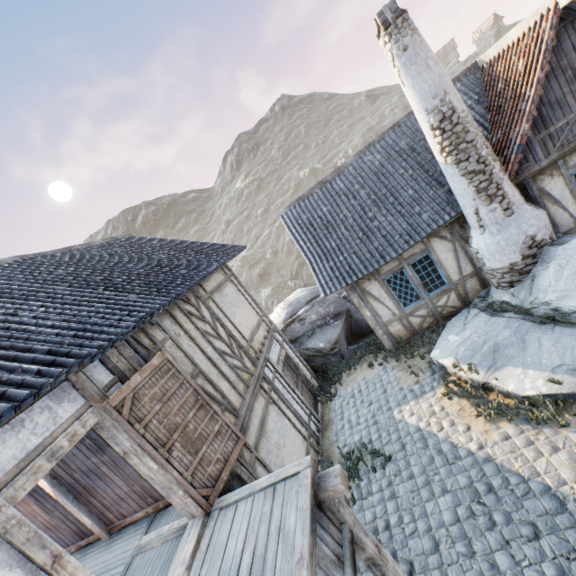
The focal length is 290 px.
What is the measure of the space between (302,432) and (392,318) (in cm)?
454

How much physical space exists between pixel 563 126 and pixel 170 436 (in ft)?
34.4

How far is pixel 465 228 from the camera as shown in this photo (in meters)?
8.43

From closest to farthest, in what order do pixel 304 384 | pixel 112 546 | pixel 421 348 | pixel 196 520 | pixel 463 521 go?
pixel 196 520 → pixel 463 521 → pixel 112 546 → pixel 421 348 → pixel 304 384

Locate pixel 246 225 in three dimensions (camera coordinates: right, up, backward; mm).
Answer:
(-9572, 14307, -65875)

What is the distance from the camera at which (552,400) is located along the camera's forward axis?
533 centimetres

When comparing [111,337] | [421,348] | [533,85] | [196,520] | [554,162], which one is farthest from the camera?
[421,348]

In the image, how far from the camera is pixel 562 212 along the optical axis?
7.48 meters

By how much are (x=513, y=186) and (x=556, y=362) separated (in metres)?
4.13

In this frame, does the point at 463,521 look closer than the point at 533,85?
Yes

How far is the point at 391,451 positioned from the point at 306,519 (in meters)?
4.49

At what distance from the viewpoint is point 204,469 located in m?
4.40

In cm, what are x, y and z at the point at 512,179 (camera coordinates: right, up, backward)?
(541, 261, -694)

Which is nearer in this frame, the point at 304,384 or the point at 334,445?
the point at 334,445

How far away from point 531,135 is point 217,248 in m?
9.09

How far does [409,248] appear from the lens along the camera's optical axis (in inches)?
328

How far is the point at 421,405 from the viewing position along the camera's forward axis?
7.34 meters

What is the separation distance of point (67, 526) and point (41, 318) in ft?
15.3

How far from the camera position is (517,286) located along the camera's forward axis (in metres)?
7.47

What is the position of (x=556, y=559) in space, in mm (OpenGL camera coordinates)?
(3624, -3660, -3885)

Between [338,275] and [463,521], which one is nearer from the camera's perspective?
[463,521]

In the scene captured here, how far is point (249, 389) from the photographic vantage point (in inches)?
270

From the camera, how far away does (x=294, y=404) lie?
330 inches
